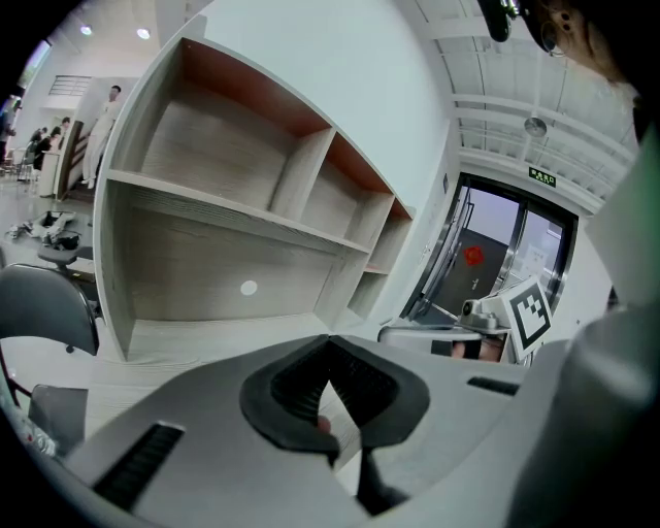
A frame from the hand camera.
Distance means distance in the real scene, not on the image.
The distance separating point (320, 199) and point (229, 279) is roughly 0.351 m.
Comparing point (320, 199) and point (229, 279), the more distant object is point (320, 199).
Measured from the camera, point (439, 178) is 1.195 m away.
